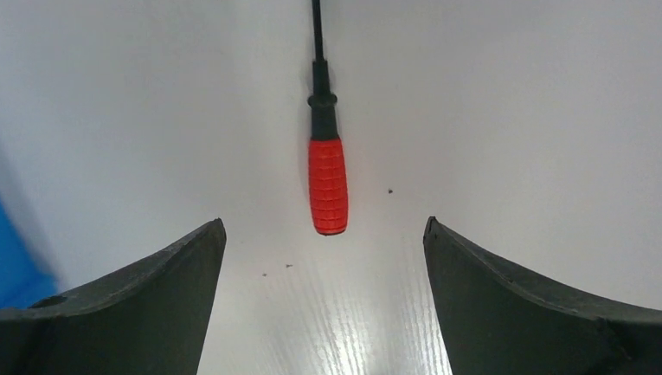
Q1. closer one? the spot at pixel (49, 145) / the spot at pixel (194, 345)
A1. The spot at pixel (194, 345)

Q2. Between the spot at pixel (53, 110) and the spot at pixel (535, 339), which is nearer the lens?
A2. The spot at pixel (535, 339)

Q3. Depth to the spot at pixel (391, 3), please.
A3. 19.4 cm

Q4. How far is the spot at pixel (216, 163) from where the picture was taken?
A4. 22.3 cm

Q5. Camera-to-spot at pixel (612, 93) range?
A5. 21.3 cm

